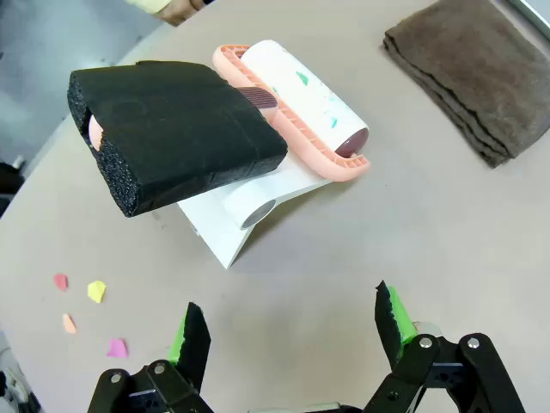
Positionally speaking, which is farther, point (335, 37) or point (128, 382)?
point (335, 37)

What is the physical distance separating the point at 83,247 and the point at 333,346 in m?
0.250

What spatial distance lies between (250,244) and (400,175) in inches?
5.22

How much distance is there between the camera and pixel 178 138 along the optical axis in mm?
116

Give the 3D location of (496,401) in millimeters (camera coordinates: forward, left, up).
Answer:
(63, -61, -51)

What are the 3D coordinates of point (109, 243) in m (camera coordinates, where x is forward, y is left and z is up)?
(0.261, 0.161, -0.020)

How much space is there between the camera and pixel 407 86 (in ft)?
0.795

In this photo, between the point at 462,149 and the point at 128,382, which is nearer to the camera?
the point at 128,382

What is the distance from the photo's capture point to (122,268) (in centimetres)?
25.7

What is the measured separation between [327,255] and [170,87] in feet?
0.537

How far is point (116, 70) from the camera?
0.122m

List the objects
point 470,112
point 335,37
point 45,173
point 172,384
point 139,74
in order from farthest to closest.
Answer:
point 45,173 → point 335,37 → point 470,112 → point 139,74 → point 172,384

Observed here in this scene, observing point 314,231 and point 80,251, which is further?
point 80,251

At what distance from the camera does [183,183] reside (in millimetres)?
111

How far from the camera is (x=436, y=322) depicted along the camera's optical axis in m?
0.220

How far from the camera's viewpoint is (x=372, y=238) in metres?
0.234

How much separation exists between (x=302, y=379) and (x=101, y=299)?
0.647 feet

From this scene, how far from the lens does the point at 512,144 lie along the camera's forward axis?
0.699 ft

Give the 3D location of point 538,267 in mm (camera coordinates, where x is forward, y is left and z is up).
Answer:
(211, -233, -40)

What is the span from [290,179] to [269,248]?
0.088m

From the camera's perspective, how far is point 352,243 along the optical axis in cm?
23.5

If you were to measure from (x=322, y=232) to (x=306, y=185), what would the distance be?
0.244 feet

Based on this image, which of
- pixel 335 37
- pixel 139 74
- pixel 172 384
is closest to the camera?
pixel 172 384
